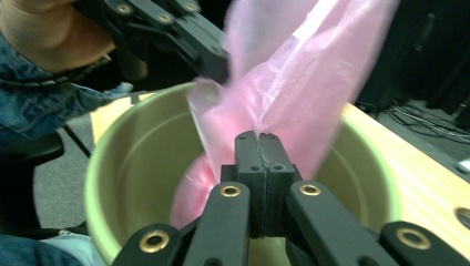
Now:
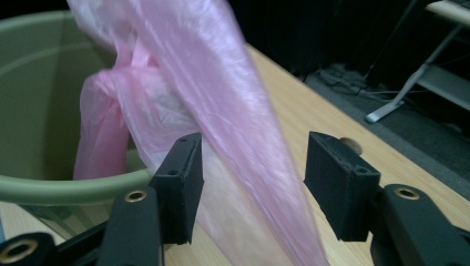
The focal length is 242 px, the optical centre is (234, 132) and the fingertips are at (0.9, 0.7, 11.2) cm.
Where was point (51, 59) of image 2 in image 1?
[177, 122]
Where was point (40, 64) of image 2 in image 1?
[167, 128]
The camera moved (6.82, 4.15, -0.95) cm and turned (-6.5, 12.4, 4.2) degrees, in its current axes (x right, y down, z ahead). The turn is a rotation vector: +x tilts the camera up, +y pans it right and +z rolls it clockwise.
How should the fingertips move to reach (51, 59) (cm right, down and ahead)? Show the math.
Same point in image 1: (177, 122)
Lens distortion: small
Without the rotation = (177, 122) rotated by (6.5, -12.4, -4.2) degrees = (115, 99)
Disparity in x = 115 - 51 = 64 px
Pixels from centre = 115 - 234 = -119 px
Depth = (focal length * move right - pixels from centre * move ahead) / disparity = (242 * 6.82 - (-119) * (-0.95)) / 64 = (1650.44 - 113.05) / 64 = 1537.39 / 64 = 24.0 cm
Right of the camera: about -18.3 cm
Down from the camera: about -7.4 cm
From the fingertips = (right, down, depth) - fingertips = (-18.3, -7.4, 24.0) - (0.9, 0.7, 11.2) = (-19.2, -8.1, 12.8) cm
Would the fingertips close on that exact spot? no
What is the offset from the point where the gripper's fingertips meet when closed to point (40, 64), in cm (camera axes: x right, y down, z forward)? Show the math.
Same point in image 1: (167, 128)
Lens distortion: small
Without the rotation = (167, 128) rotated by (6.5, -12.4, -4.2) degrees = (104, 106)
Disparity in x = 104 - 40 = 64 px
Pixels from centre = 104 - 234 = -130 px
Depth = (focal length * move right - pixels from centre * move ahead) / disparity = (242 * 6.82 - (-130) * (-0.95)) / 64 = (1650.44 - 123.5) / 64 = 1526.94 / 64 = 23.9 cm
Right of the camera: about -19.4 cm
Down from the camera: about -6.8 cm
From the fingertips = (right, down, depth) - fingertips = (-19.4, -6.8, 23.9) - (0.9, 0.7, 11.2) = (-20.3, -7.5, 12.7) cm
Would the fingertips close on that exact spot? no
